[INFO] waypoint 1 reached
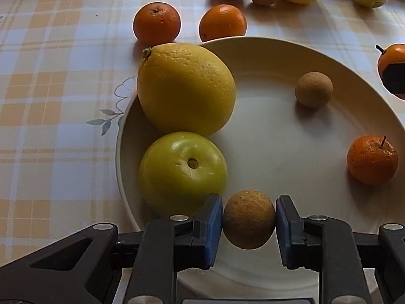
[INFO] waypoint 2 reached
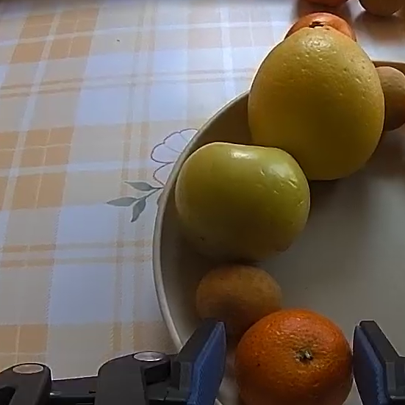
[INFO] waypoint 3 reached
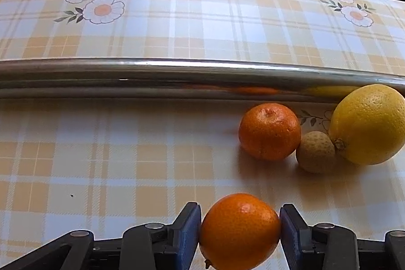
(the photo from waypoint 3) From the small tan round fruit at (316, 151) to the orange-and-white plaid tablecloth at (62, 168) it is 165 millimeters.
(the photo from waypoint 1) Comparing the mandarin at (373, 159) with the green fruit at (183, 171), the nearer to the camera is the green fruit.
